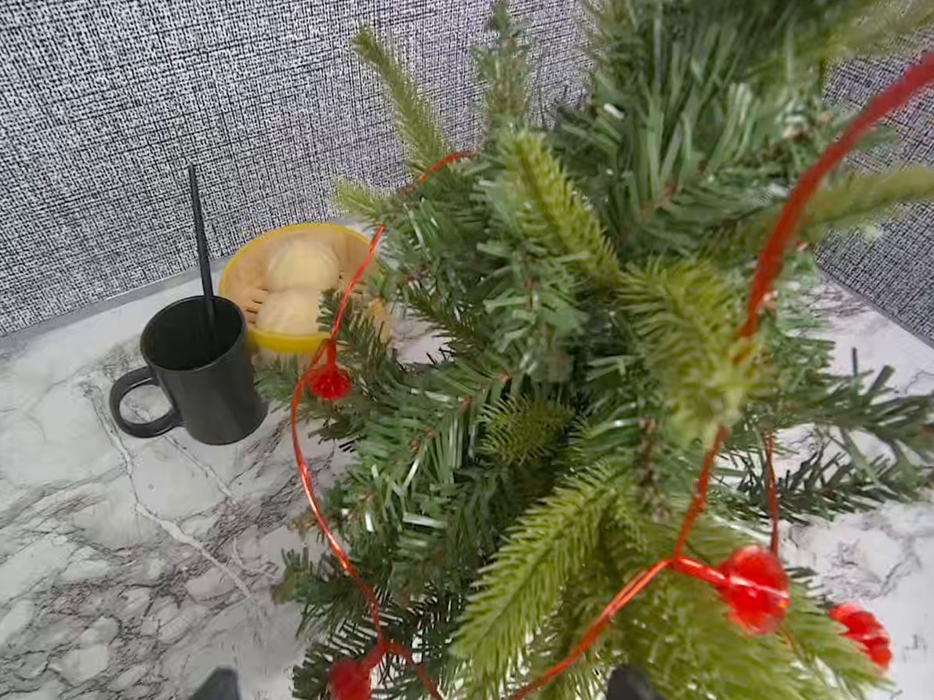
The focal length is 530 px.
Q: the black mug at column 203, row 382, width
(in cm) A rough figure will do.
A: 11 centimetres
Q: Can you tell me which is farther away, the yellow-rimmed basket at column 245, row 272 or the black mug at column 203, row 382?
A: The yellow-rimmed basket
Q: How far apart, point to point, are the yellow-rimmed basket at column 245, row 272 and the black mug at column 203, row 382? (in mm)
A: 161 millimetres
